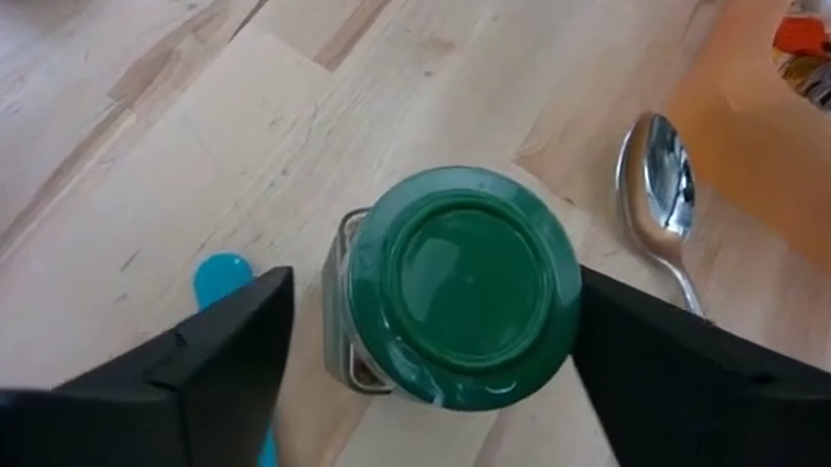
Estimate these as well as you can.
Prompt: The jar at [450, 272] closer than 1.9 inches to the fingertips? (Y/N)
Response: Y.

